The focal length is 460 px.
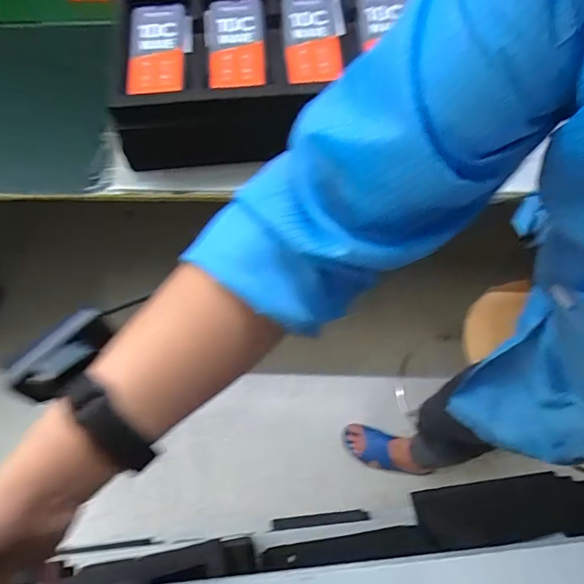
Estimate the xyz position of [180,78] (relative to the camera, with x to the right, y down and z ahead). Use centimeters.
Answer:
(-18.1, -34.6, 74.2)

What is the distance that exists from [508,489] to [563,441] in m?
0.140

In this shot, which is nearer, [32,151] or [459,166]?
[459,166]

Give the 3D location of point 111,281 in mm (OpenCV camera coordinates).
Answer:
(-757, -44, 1863)

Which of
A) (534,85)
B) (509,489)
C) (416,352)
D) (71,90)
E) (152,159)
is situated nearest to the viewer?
(534,85)

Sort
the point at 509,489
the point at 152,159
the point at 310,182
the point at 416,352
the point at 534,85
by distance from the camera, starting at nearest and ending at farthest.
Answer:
the point at 534,85 → the point at 310,182 → the point at 509,489 → the point at 152,159 → the point at 416,352

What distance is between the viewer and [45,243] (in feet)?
5.114

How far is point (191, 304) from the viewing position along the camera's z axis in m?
0.264

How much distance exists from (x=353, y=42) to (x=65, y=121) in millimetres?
837

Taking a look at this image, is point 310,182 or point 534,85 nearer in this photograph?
point 534,85

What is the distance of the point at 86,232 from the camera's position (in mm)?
1608

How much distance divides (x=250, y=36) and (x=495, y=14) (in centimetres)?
60.1

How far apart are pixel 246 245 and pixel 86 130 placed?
1.183 m

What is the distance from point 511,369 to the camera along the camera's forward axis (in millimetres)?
590

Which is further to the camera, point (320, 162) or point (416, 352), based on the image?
point (416, 352)

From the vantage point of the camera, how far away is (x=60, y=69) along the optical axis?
982 mm

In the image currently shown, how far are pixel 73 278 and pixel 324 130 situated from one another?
1738 millimetres

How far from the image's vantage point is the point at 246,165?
80.7 cm

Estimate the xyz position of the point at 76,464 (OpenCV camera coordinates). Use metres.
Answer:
(-0.121, 0.097, 0.246)

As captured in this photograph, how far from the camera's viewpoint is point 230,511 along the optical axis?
1.180 metres

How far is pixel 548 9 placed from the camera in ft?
0.657

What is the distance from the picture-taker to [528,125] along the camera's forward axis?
24.2cm

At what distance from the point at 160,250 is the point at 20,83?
883mm
